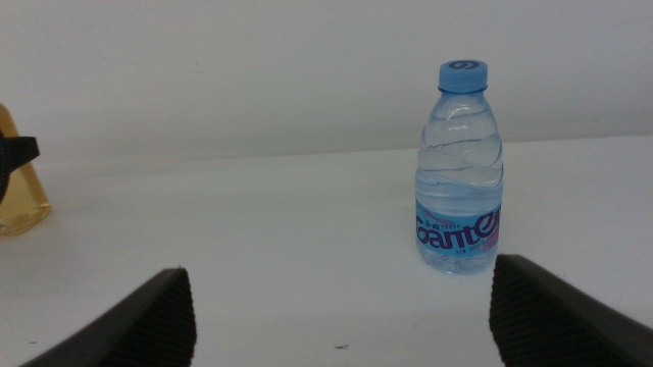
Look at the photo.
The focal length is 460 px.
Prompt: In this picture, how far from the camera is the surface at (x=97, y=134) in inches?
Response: 26.2 inches.

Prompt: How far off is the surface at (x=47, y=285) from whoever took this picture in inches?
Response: 16.1 inches.

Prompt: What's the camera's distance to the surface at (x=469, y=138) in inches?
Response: 12.6 inches.

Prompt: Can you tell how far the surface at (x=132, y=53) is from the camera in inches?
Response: 23.9 inches.

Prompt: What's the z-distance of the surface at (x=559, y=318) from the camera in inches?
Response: 3.4 inches.

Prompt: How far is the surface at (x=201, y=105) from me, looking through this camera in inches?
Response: 25.2 inches.

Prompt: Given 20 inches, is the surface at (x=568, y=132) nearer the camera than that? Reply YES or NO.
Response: NO.

